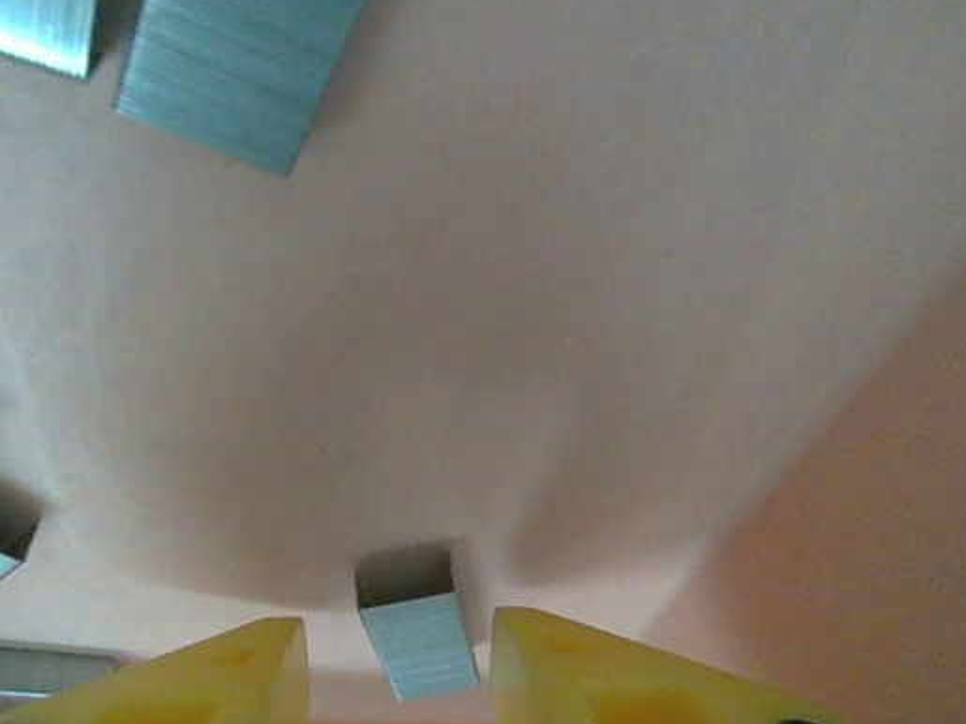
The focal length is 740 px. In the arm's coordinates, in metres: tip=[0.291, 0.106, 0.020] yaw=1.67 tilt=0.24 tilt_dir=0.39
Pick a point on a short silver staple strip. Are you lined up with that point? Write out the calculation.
Short silver staple strip: pixel (419, 646)
Where the gripper would land: (399, 629)
Error right in the image ≈ 0.002 m
Error up in the image ≈ -0.005 m
Image right, in the arm's axes = (cos(yaw), sin(yaw)) = (cos(1.67), sin(1.67)) = (-0.099, 0.995)
Image up, in the arm's axes = (-sin(yaw), cos(yaw)) = (-0.995, -0.099)
Move = error right × image right + error up × image up = 0.002 × (-0.099, 0.995) + (-0.005) × (-0.995, -0.099) = (0.005, 0.002) m
New position = tip + move = (0.291, 0.106) + (0.005, 0.002) = (0.296, 0.108) m
Distance to move = √(0.005² + 0.002²) = 0.005 m
Lined up (within 0.02 m)? 0.005 < 0.02, so yes
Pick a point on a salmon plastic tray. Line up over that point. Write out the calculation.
Salmon plastic tray: pixel (541, 293)
Where the gripper would land: (399, 629)
Error right in the image ≈ 0.014 m
Error up in the image ≈ 0.049 m
Image right, in the arm's axes = (cos(yaw), sin(yaw)) = (cos(1.67), sin(1.67)) = (-0.099, 0.995)
Image up, in the arm's axes = (-sin(yaw), cos(yaw)) = (-0.995, -0.099)
Move = error right × image right + error up × image up = 0.014 × (-0.099, 0.995) + 0.049 × (-0.995, -0.099) = (-0.050, 0.009) m
New position = tip + move = (0.291, 0.106) + (-0.050, 0.009) = (0.241, 0.115) m
Distance to move = √((-0.050)² + 0.009²) = 0.051 m
Lined up before the move (within 0.02 m)? 0.051 ≥ 0.02, so no
